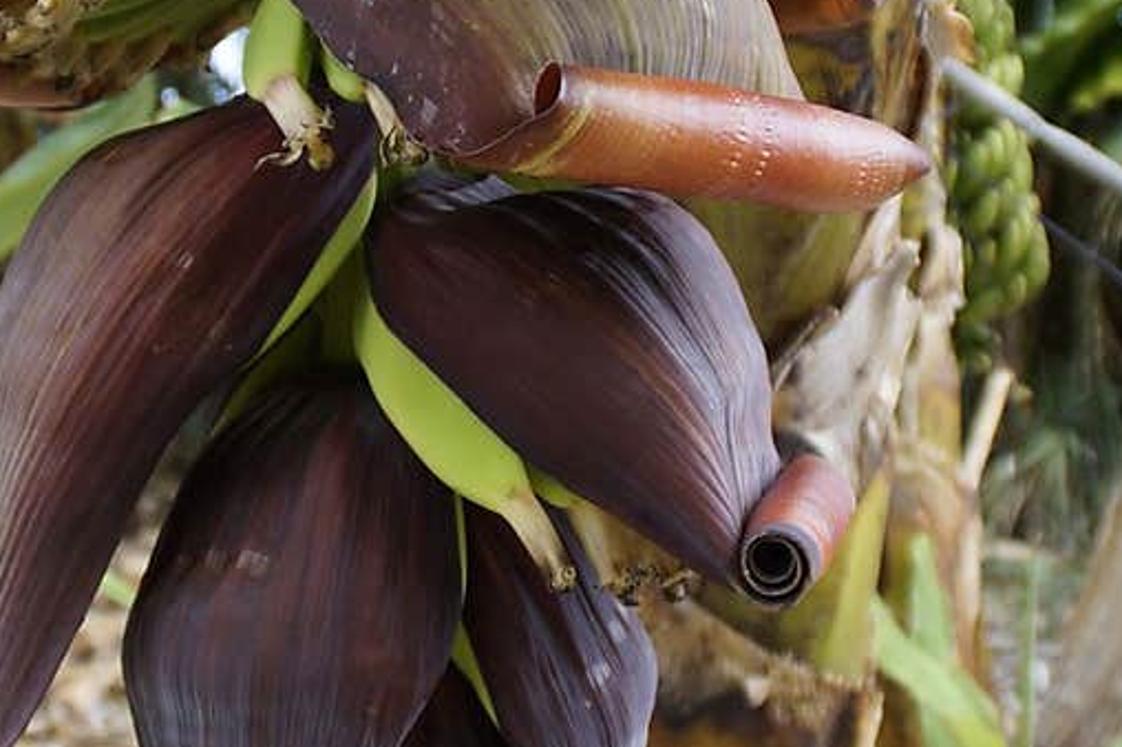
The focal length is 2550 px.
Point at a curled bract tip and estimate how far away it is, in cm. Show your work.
Pixel: (707, 142)
Endpoints: (491, 142), (928, 169)
Size in the image = sqrt((928 - 491)^2 + (169 - 142)^2) = 438 px
Physical size ≈ 9.3 cm
Distance = focal length * physical size / size in the image = 2550 * 9.3 / 438 = 54.1 cm
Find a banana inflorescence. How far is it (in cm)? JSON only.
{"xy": [383, 202], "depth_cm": 66.6}
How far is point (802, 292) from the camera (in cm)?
95.1
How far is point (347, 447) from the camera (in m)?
0.64
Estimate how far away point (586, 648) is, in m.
0.66
